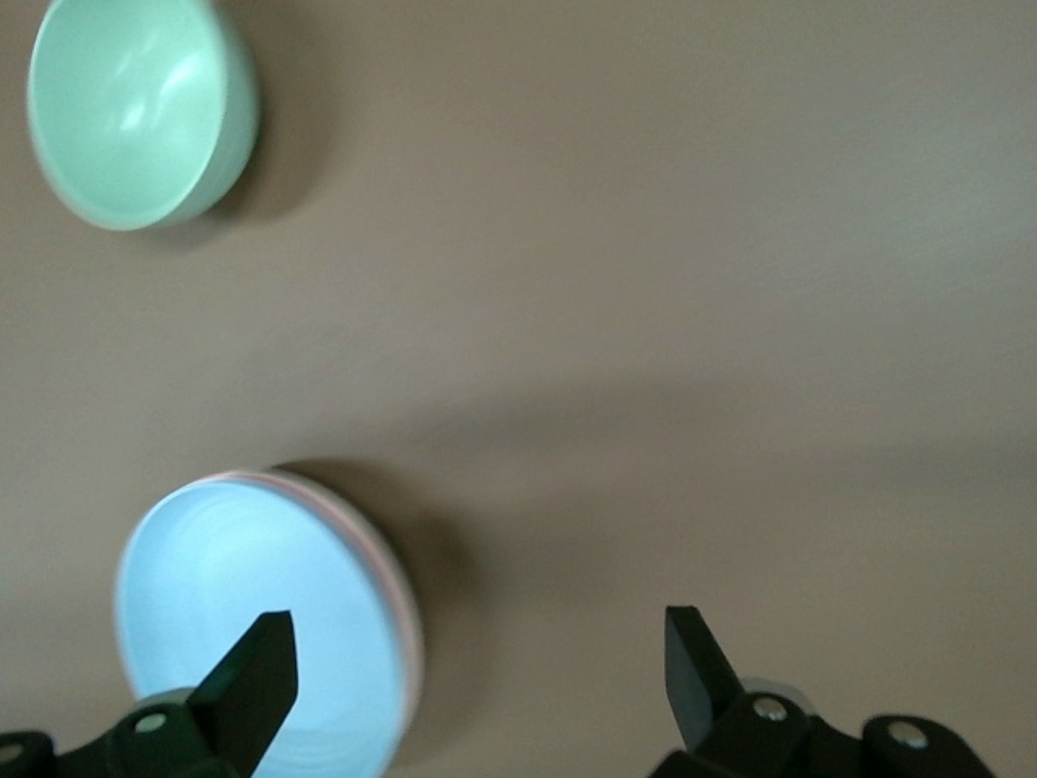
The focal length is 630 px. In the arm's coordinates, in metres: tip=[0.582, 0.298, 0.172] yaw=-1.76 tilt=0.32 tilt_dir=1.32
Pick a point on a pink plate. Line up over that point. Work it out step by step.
Pink plate: pixel (392, 584)
Spot straight below the gripper: (601, 476)
Offset right in the picture ≈ -0.104 m
Offset up in the picture ≈ -0.056 m
Picture right, in the arm's axes = (cos(yaw), sin(yaw)) = (cos(-1.76), sin(-1.76)) = (-0.188, -0.982)
Picture up, in the arm's axes = (-sin(yaw), cos(yaw)) = (0.982, -0.188)
Move = offset right × picture right + offset up × picture up = -0.104 × (-0.188, -0.982) + (-0.056) × (0.982, -0.188) = (-0.035, 0.113) m
New position = tip + move = (0.582, 0.298) + (-0.035, 0.113) = (0.547, 0.411) m
Length of the move = √((-0.035)² + 0.113²) = 0.118 m
Already lined up (within 0.02 m)? 0.118 ≥ 0.02, so no
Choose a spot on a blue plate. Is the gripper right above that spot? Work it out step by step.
Blue plate: pixel (227, 568)
Spot straight below the gripper: (601, 476)
Offset right in the picture ≈ -0.212 m
Offset up in the picture ≈ -0.059 m
Picture right, in the arm's axes = (cos(yaw), sin(yaw)) = (cos(-1.76), sin(-1.76)) = (-0.188, -0.982)
Picture up, in the arm's axes = (-sin(yaw), cos(yaw)) = (0.982, -0.188)
Move = offset right × picture right + offset up × picture up = -0.212 × (-0.188, -0.982) + (-0.059) × (0.982, -0.188) = (-0.018, 0.219) m
New position = tip + move = (0.582, 0.298) + (-0.018, 0.219) = (0.564, 0.517) m
Length of the move = √((-0.018)² + 0.219²) = 0.220 m
Lined up (within 0.02 m)? 0.220 ≥ 0.02, so no
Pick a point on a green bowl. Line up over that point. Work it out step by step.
Green bowl: pixel (136, 106)
Spot straight below the gripper: (601, 476)
Offset right in the picture ≈ -0.255 m
Offset up in the picture ≈ 0.205 m
Picture right, in the arm's axes = (cos(yaw), sin(yaw)) = (cos(-1.76), sin(-1.76)) = (-0.188, -0.982)
Picture up, in the arm's axes = (-sin(yaw), cos(yaw)) = (0.982, -0.188)
Move = offset right × picture right + offset up × picture up = -0.255 × (-0.188, -0.982) + 0.205 × (0.982, -0.188) = (0.249, 0.212) m
New position = tip + move = (0.582, 0.298) + (0.249, 0.212) = (0.831, 0.510) m
Length of the move = √(0.249² + 0.212²) = 0.327 m
Already lined up (within 0.02 m)? 0.327 ≥ 0.02, so no
